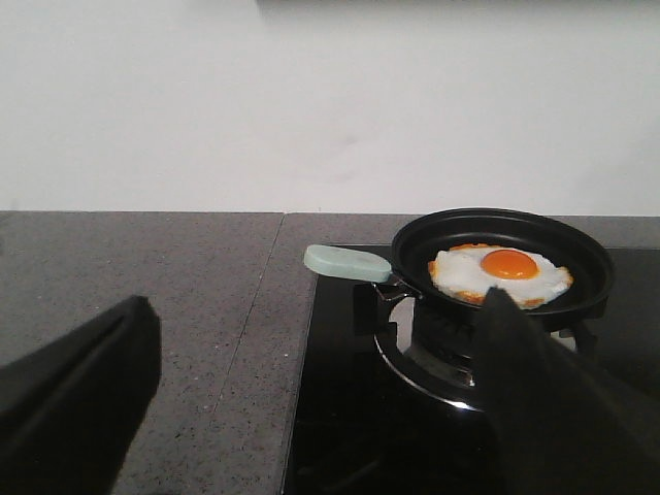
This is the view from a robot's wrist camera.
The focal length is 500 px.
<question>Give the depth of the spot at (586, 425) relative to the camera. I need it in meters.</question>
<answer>0.073 meters</answer>
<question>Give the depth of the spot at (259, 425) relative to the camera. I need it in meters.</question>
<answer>0.363 meters</answer>
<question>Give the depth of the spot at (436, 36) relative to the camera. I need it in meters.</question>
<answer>0.581 meters</answer>
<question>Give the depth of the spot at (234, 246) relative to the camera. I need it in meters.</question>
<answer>0.608 meters</answer>
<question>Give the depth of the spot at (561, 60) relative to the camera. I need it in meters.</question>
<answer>0.585 meters</answer>
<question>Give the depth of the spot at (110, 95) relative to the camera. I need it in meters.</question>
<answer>0.630 meters</answer>
